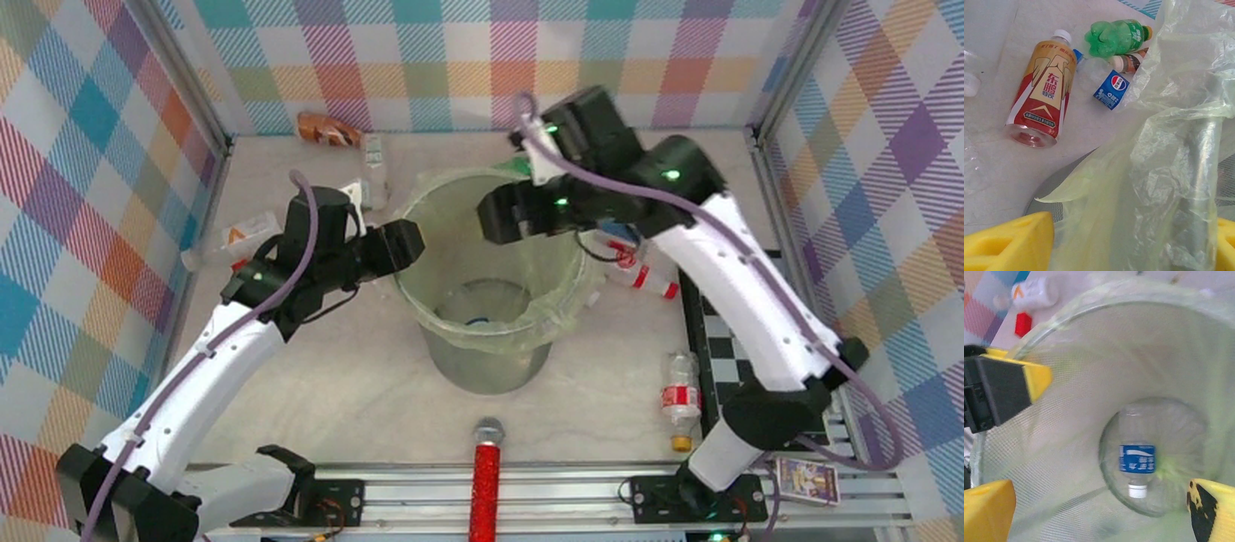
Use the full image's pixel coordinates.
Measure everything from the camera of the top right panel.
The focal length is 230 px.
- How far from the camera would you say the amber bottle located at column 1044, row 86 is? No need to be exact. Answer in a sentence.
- The distance between the lens and the amber bottle located at column 1044, row 86 is 11 inches.
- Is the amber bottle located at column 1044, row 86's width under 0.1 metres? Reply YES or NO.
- YES
